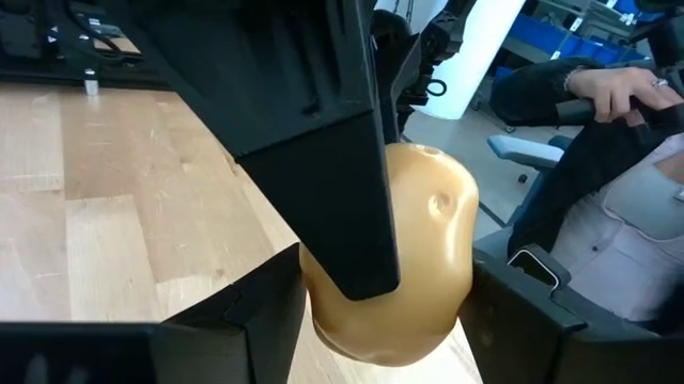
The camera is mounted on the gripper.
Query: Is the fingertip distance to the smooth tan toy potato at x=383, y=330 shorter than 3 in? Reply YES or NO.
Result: YES.
